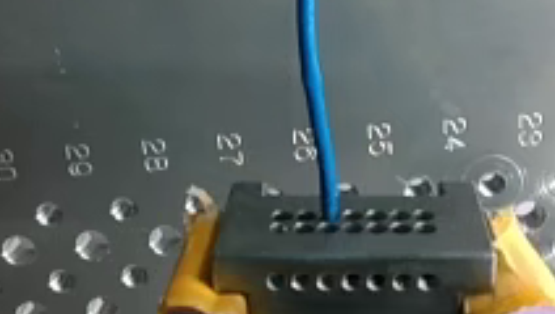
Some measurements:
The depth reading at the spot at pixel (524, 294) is 0.11 m.
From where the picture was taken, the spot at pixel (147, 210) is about 0.22 m away.
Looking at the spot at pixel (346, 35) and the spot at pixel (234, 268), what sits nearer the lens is the spot at pixel (234, 268).
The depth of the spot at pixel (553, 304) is 0.11 m.
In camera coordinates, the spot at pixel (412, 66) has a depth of 0.20 m.
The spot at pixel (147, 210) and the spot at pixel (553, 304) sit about 0.13 m from each other.
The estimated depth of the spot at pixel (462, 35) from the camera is 0.20 m.
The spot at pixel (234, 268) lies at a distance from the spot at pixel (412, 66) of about 0.10 m.
